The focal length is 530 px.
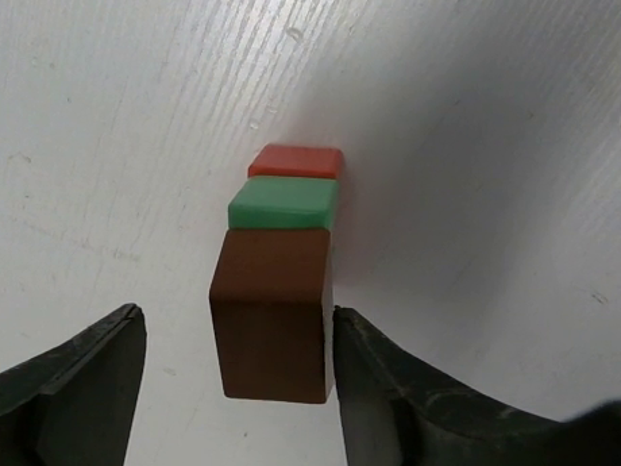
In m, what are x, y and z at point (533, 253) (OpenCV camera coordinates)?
(0.085, 0.008, 0.211)

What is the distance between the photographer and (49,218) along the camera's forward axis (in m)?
0.231

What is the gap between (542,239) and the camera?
0.208 m

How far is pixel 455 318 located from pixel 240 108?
122mm

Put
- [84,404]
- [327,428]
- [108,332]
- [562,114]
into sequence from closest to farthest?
[84,404]
[108,332]
[562,114]
[327,428]

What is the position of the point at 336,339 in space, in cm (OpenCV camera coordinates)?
(0.7, 2.8, 14.0)

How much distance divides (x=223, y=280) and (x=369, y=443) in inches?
2.33

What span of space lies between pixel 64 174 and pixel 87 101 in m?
0.035

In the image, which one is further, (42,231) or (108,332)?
(42,231)

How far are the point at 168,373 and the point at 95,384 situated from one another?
0.545ft

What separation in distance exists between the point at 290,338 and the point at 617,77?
13.8cm

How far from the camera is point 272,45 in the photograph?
19.1 centimetres

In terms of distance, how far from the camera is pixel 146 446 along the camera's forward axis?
0.281 m

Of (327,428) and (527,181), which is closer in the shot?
(527,181)

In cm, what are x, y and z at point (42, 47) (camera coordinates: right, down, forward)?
(-10.5, -7.3, 20.0)

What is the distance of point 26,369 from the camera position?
91 millimetres

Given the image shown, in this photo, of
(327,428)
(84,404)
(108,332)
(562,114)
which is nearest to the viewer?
(84,404)

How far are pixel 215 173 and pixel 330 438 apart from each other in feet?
0.471

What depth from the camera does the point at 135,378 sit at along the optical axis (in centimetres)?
13.2

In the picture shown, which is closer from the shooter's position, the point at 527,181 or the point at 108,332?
the point at 108,332

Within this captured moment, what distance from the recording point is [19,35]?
0.199 m

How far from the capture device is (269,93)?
0.198 metres

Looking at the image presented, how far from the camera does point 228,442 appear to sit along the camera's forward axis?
27.2 centimetres
